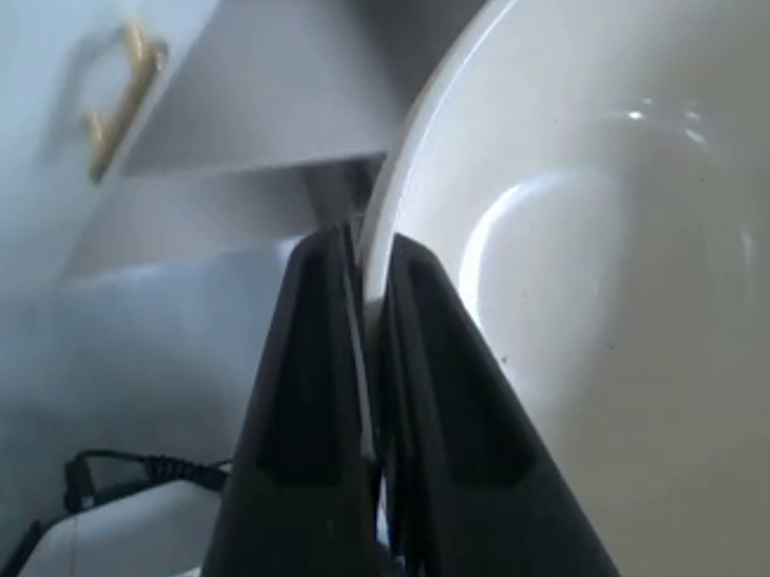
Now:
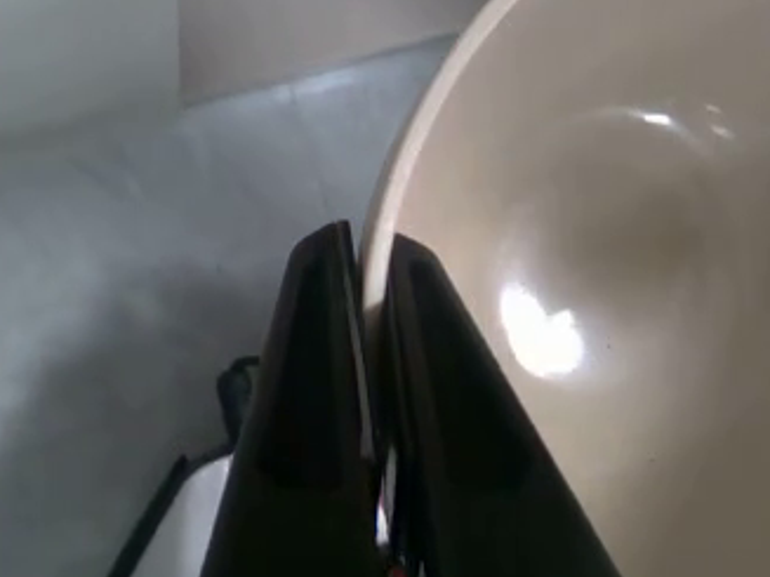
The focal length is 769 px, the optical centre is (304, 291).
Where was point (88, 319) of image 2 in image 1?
out of view
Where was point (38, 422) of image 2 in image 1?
out of view
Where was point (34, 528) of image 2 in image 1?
out of view
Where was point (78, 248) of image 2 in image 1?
out of view
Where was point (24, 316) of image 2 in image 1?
out of view
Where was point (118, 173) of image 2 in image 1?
out of view
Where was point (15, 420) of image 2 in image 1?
out of view
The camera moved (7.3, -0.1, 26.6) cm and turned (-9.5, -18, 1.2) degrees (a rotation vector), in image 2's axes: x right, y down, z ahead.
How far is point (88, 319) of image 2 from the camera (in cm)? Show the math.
In image 1: out of view, so can't triangulate
Estimated depth: about 68.7 cm
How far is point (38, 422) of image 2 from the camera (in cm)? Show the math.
In image 1: out of view, so can't triangulate
Estimated depth: about 67.5 cm
